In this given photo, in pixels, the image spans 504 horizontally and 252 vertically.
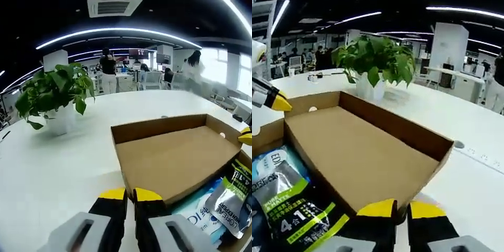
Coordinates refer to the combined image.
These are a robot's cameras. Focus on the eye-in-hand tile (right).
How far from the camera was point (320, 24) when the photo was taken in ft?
16.768

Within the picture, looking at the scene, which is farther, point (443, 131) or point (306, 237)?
point (443, 131)

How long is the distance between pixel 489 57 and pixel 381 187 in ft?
22.435

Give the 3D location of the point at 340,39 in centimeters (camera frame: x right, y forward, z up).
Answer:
(-174.6, 571.5, 373.3)

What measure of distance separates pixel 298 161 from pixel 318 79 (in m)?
1.044

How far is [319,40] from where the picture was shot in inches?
214.73

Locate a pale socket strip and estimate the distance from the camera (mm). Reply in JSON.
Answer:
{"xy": [490, 164], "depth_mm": 309}

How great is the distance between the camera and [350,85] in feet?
3.032

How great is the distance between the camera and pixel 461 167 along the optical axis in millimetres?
304

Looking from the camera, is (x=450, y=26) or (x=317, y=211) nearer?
(x=317, y=211)

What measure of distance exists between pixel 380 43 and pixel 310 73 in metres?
1.183

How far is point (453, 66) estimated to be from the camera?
4.607 m

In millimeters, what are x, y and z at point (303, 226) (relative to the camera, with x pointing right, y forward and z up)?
(-81, 118, -99)

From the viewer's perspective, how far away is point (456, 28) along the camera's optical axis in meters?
4.186

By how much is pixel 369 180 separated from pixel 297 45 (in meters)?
6.924

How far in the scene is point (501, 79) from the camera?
175.0cm

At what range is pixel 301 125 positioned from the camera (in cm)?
26.8
